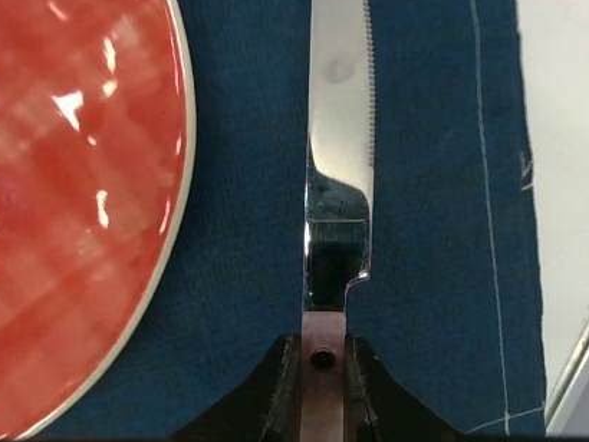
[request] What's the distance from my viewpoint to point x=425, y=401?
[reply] 22.8 centimeters
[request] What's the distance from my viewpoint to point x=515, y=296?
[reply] 23.3 centimeters
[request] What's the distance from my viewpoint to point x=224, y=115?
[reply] 18.7 centimeters
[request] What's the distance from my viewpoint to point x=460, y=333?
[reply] 22.8 centimeters
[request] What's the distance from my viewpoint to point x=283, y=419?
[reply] 8.8 centimeters
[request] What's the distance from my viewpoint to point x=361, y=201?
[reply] 14.7 centimeters
